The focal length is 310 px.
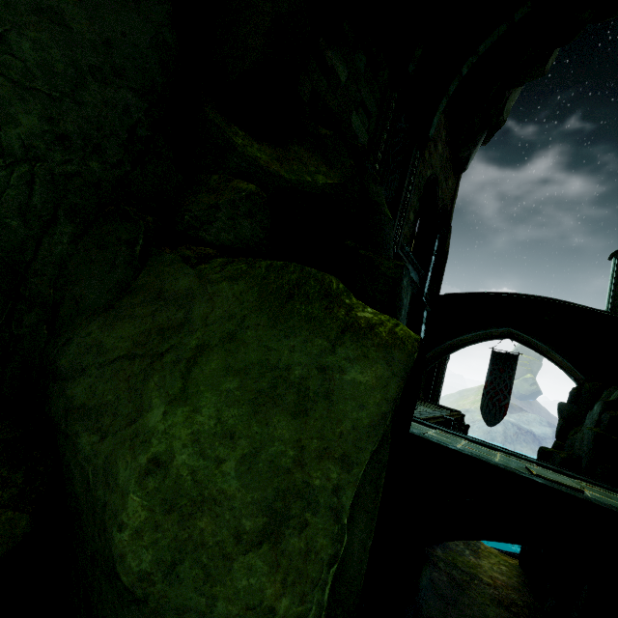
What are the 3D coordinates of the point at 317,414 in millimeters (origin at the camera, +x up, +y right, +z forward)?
(-767, 60, 2240)

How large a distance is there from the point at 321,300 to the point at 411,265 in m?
13.5

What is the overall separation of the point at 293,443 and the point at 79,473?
1609 mm

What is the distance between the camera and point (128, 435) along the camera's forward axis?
2113mm

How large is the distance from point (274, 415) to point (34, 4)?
164 inches

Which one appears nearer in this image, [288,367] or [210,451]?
[210,451]

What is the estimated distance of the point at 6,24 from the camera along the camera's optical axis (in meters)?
2.65

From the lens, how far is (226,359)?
2.36 metres

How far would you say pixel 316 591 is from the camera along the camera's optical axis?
5.75 feet

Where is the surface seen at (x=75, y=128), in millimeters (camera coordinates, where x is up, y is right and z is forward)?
(1797, -2327, 3084)

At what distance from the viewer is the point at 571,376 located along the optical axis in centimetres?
1822

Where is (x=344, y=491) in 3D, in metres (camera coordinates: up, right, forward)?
(-1.17, 0.23, 1.98)

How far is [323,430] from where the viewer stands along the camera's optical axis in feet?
7.18

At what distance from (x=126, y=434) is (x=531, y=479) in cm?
688

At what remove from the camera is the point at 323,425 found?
7.23 feet

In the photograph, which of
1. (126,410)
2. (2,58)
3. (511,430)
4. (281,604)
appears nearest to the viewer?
(281,604)

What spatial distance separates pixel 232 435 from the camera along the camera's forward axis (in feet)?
6.88

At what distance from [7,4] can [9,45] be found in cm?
32

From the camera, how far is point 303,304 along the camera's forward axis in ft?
9.08

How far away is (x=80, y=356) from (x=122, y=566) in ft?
5.36

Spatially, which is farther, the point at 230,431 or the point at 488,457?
the point at 488,457

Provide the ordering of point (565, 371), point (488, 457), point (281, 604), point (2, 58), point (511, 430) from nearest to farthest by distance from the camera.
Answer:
point (281, 604) → point (2, 58) → point (488, 457) → point (565, 371) → point (511, 430)

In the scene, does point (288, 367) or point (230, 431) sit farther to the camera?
point (288, 367)
